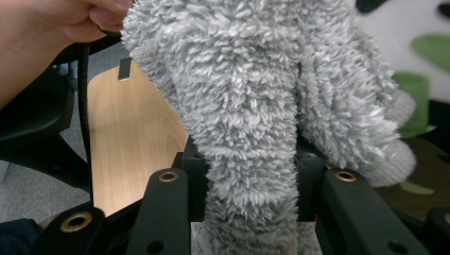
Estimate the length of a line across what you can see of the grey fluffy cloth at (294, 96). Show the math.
Physical size ≈ 6.7 cm
Edges: (191, 135), (384, 64)
Size in pixels = √((384 − 191)² + (135 − 64)²) = 206 px
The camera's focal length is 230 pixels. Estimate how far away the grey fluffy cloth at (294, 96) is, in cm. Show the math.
Depth = focal length × physical size ÷ size in pixels = 230 × 6.7 ÷ 206 = 7.5 cm
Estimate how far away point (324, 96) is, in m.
0.073
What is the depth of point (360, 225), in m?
0.053
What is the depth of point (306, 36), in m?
0.072
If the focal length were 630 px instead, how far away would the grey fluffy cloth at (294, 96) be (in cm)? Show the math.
Depth = focal length × physical size ÷ size in pixels = 630 × 6.7 ÷ 206 = 20.5 cm
